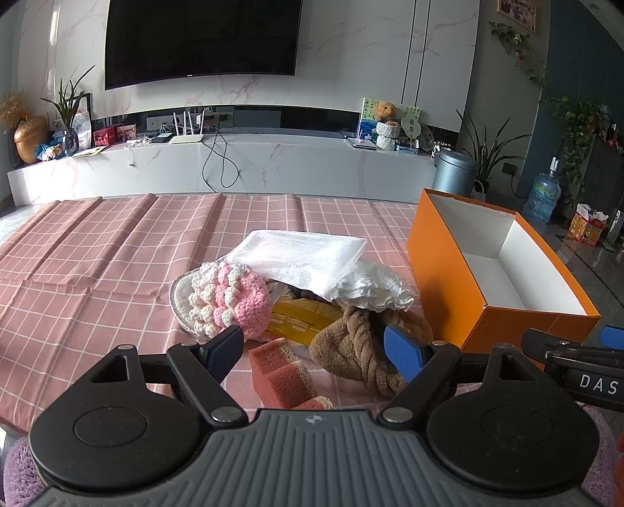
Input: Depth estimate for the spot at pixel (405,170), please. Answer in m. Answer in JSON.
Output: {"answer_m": 1.648}
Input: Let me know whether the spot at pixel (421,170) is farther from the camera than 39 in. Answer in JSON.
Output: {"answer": true}
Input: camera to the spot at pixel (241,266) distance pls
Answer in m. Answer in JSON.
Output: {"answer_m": 0.299}
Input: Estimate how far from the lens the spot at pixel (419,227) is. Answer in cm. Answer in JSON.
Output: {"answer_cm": 47.1}
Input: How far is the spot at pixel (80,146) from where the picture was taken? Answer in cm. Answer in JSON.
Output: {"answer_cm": 141.6}
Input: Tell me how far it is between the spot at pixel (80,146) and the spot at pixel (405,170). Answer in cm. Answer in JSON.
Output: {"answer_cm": 221.8}
